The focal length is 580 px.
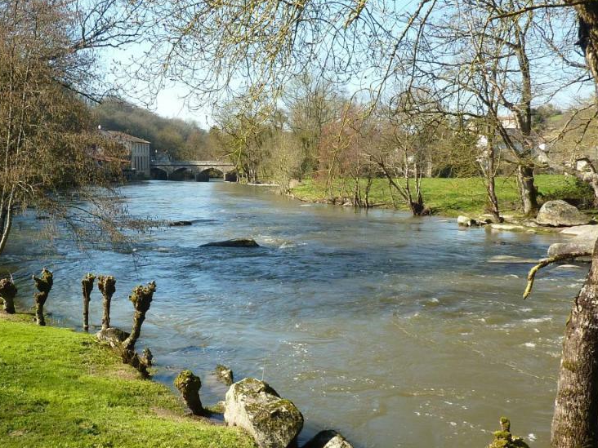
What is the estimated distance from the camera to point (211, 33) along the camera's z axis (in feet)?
14.2

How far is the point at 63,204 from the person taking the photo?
12.4 metres

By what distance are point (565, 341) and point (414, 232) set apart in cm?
2515

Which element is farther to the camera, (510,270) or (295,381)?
(510,270)

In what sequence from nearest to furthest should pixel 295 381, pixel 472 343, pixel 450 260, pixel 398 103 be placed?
pixel 398 103
pixel 295 381
pixel 472 343
pixel 450 260

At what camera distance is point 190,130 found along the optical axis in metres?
68.4

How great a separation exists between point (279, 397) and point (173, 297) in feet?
27.1

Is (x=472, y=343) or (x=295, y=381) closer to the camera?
(x=295, y=381)

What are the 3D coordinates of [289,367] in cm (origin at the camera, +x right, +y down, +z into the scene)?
(-17, 239, 966)

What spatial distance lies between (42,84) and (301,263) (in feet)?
34.8

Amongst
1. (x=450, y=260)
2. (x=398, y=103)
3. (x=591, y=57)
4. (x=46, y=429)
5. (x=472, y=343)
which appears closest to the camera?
(x=591, y=57)

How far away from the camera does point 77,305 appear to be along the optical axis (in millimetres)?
13519

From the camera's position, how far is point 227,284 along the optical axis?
16544 millimetres

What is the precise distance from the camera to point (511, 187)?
42.2 metres

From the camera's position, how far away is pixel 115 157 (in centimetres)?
1332

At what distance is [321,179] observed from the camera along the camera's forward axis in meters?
6.21

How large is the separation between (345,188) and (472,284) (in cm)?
2783

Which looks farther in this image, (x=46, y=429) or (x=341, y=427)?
(x=341, y=427)

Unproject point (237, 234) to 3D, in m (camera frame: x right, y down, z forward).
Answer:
(-2.99, 0.51, 27.59)

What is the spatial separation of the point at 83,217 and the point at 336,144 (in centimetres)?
998

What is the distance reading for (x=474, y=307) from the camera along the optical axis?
14076mm

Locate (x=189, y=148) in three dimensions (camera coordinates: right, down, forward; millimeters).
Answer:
(-11312, -7786, 58530)

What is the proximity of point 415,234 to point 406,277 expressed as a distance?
10634 millimetres
